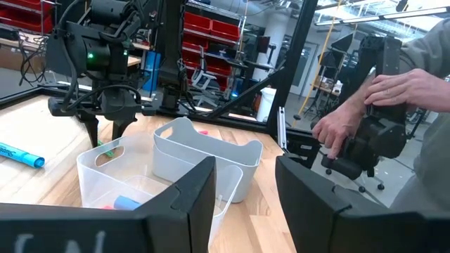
The left/right displacement of the blue marker at pixel (x=24, y=158) relative to the tool tip is 334 mm to the left.
